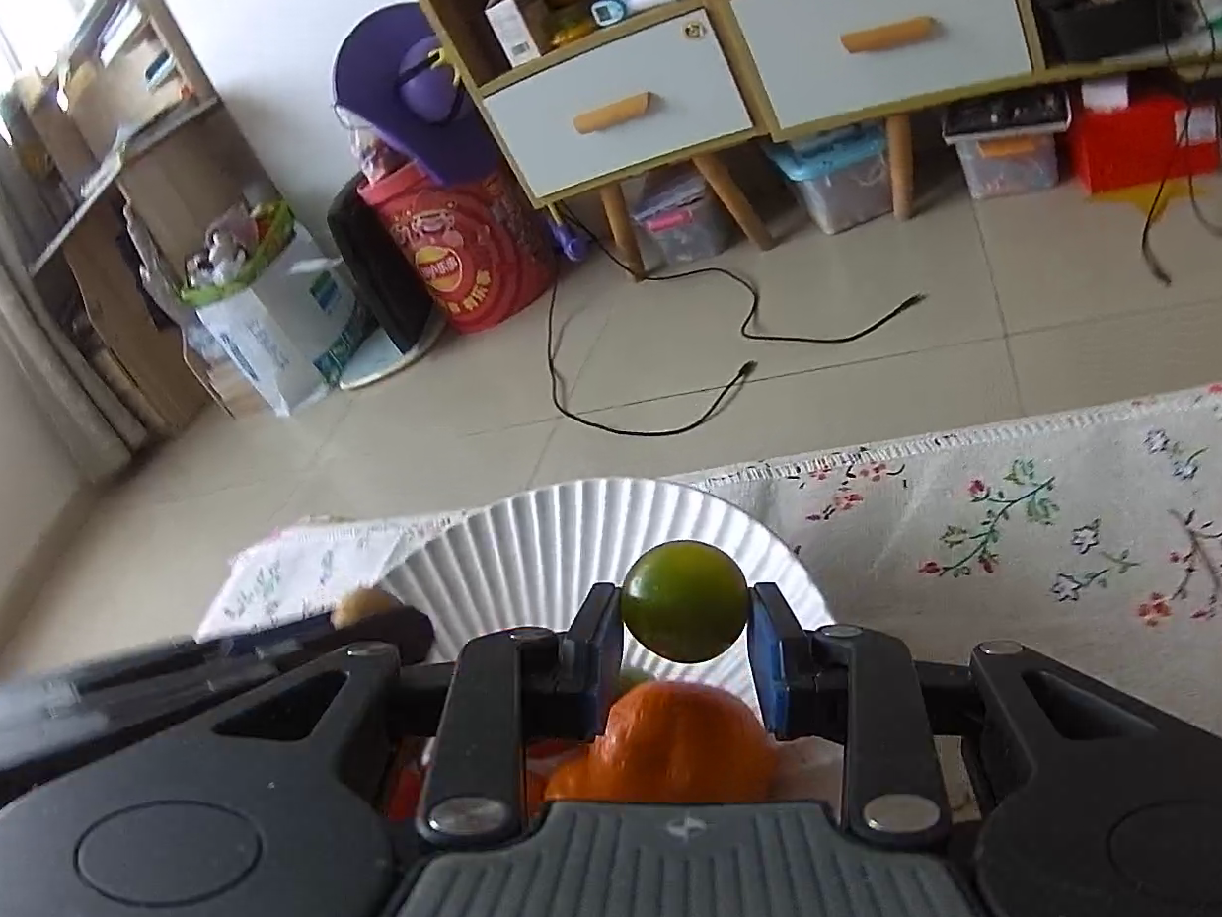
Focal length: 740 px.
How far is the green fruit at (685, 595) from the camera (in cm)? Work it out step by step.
Physical size ≈ 2.3 cm
Endpoints: (685, 541), (685, 662)
Size in pixels = 662 − 541 = 121 px
Depth = focal length × physical size / size in pixels = 740 × 2.3 / 121 = 14.1 cm
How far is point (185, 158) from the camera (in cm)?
131.2
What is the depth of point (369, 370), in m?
1.365
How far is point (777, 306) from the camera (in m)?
0.978
